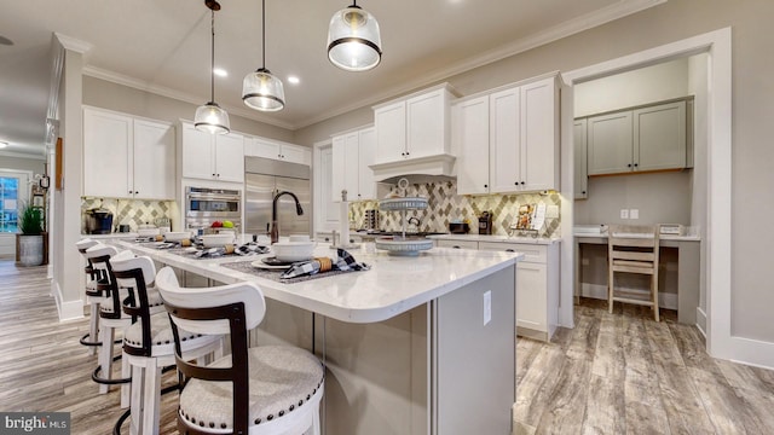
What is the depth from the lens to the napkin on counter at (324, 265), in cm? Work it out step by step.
Edge pixels: (280, 276), (368, 265)
Real size across the view ≈ 31.7 cm
Size in the image = sqrt((368 - 280)^2 + (276 - 265)^2) = 89 px
Focal length ≈ 310 px
Distance = focal length * real size / size in the image = 310 * 31.7 / 89 = 110.4 cm
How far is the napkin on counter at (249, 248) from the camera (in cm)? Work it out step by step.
Edge pixels: (233, 250), (269, 248)
Real size across the view ≈ 19.7 cm
Size in the image = sqrt((269 - 233)^2 + (250 - 248)^2) = 36 px
Distance = focal length * real size / size in the image = 310 * 19.7 / 36 = 169.6 cm
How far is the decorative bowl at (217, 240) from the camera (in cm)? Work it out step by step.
Edge pixels: (201, 241), (234, 240)
Real size across the view ≈ 19.6 cm
Size in the image = sqrt((234 - 201)^2 + (241 - 240)^2) = 33 px
Distance = focal length * real size / size in the image = 310 * 19.6 / 33 = 184.1 cm
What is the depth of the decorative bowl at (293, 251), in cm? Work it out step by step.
Edge pixels: (272, 251), (315, 250)
Real size across the view ≈ 16.8 cm
Size in the image = sqrt((315 - 272)^2 + (251 - 250)^2) = 43 px
Distance = focal length * real size / size in the image = 310 * 16.8 / 43 = 121.1 cm
